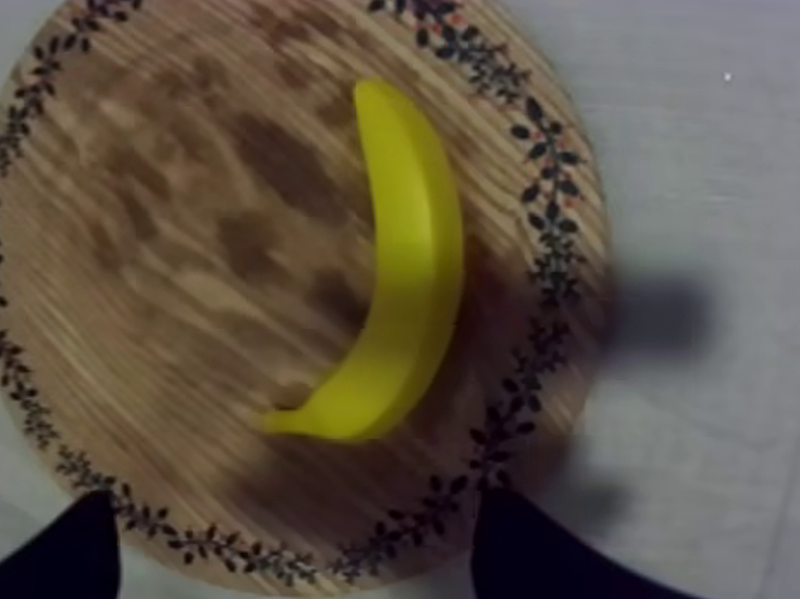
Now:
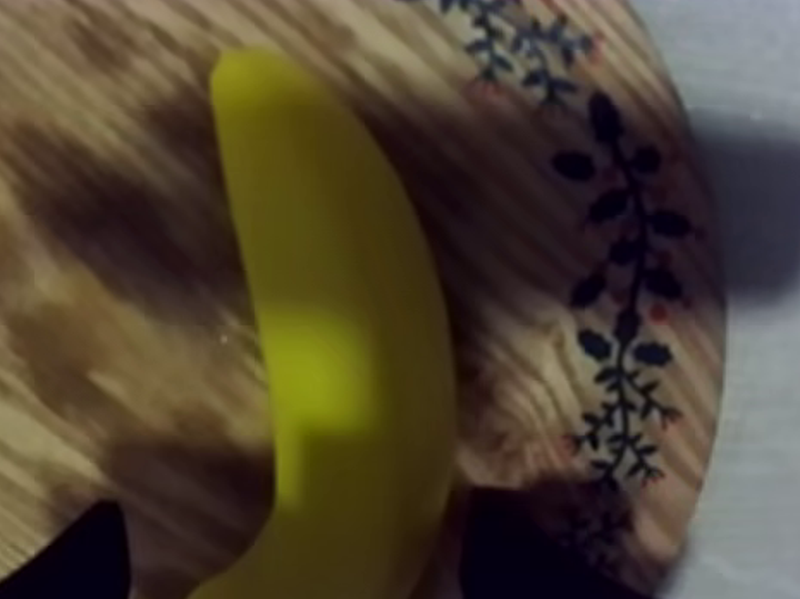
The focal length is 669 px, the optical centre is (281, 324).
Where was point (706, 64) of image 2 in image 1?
[601, 53]
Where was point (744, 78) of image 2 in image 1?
[623, 59]
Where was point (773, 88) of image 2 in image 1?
[640, 63]
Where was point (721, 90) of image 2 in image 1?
[610, 66]
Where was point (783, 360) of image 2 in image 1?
[667, 215]
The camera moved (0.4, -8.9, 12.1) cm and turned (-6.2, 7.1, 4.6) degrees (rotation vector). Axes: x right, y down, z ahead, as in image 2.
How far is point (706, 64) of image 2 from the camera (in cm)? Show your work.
In image 1: (601, 53)
Lens distortion: too large to triangulate
Estimated depth ≈ 10.5 cm
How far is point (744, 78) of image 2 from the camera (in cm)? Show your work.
In image 1: (623, 59)
Lens distortion: too large to triangulate
Estimated depth ≈ 10.4 cm
